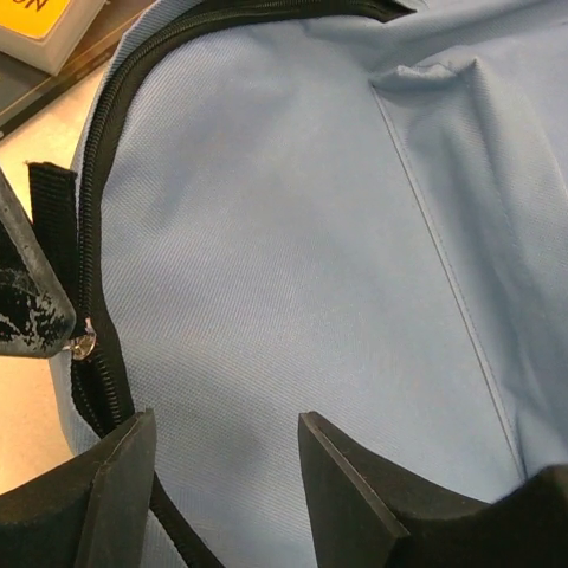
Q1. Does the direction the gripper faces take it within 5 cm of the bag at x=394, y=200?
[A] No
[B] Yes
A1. [A]

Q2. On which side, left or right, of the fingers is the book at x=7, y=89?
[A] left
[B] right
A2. [A]

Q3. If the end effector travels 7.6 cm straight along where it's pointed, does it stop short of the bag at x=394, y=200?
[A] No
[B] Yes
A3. [B]

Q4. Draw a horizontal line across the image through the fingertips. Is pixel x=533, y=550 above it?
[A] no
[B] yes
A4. [A]

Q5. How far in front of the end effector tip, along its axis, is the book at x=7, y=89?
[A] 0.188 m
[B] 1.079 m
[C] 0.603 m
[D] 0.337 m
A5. [A]

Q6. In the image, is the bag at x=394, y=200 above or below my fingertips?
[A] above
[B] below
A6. [A]

